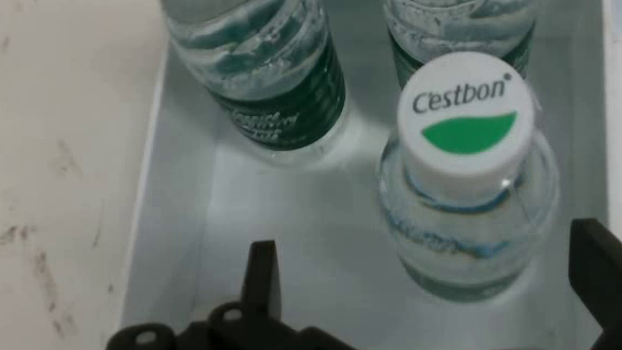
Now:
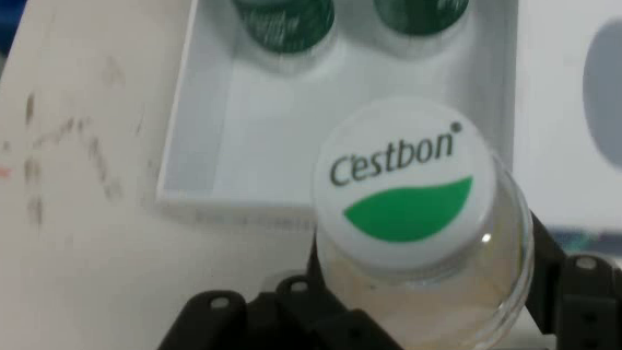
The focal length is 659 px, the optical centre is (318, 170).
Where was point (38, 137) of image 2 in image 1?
out of view
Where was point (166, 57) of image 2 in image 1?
[132, 141]
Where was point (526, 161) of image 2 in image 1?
out of view
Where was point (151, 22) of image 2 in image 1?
[112, 95]
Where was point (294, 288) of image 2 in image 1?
on the gripper
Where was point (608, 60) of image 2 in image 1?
out of view
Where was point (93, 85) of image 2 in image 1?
[40, 180]
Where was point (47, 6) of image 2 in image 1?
out of view
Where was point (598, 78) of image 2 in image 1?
out of view
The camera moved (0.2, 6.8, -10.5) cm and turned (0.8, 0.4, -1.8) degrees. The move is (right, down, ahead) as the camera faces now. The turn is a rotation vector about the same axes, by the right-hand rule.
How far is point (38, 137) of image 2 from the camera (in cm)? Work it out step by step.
Same point in image 1: out of view, so can't triangulate
Estimated depth ≈ 48.2 cm
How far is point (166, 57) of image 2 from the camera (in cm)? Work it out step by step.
Same point in image 1: (132, 141)
Lens distortion: small
With the camera's turn undone = (132, 141) rotated by (-0.8, -0.4, 1.8) degrees = (128, 144)
Shift in y = 144 - 57 = 87 px
Pixels from centre = 144 - 170 = -26 px
Depth = (focal length × move down - pixels from centre × move ahead) / shift = (659 × 6.8 - (-26) × (-10.5)) / 87 = (4481.2 - 273) / 87 = 4208.2 / 87 = 48.4 cm
